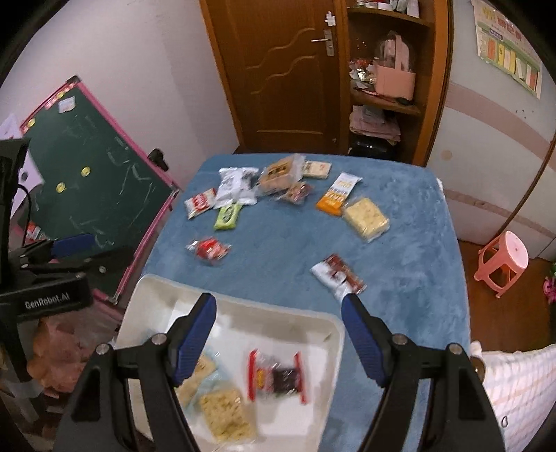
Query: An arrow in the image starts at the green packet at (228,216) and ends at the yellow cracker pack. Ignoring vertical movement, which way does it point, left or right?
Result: Right.
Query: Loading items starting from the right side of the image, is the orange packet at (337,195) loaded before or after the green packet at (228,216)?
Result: Before.
